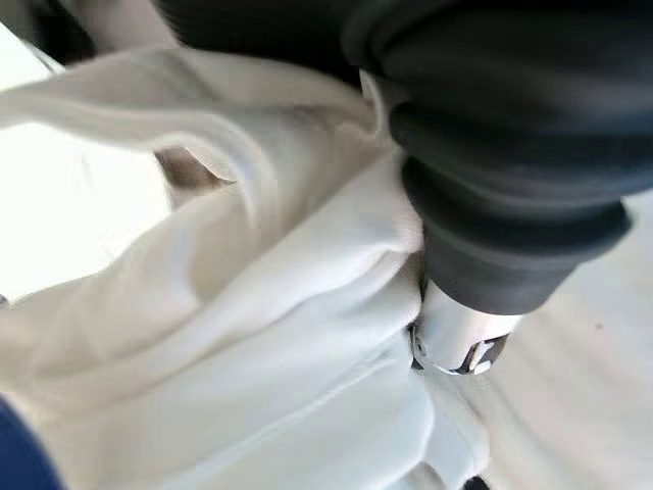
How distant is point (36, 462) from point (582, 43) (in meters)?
0.170

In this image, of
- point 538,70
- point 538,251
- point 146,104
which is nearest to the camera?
point 538,70

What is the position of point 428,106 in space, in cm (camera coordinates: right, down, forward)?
(1.9, -3.2, 6.4)

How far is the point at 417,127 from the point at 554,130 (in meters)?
0.024

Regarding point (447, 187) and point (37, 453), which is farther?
point (37, 453)

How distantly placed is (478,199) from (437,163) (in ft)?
0.040

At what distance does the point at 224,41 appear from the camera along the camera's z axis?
9.6 cm

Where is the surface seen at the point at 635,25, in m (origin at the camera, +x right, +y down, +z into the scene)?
(0.046, -0.036, 0.047)

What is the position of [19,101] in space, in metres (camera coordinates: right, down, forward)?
(-0.102, -0.052, 0.100)

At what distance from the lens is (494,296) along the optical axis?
8.7 centimetres

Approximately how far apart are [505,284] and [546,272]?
1.0 cm

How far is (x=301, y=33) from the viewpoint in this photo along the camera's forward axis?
88mm

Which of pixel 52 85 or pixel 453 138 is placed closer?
pixel 453 138

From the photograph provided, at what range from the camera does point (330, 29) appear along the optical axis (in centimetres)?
8.4

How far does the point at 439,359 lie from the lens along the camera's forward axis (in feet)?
0.343

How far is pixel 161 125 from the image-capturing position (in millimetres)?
97

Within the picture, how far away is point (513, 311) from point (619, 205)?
0.035 m

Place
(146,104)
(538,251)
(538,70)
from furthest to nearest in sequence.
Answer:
(146,104), (538,251), (538,70)

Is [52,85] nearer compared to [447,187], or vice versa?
[447,187]

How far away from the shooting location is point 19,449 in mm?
99

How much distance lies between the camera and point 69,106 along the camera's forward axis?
3.95 inches

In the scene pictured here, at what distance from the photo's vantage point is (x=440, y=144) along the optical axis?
6.2 cm
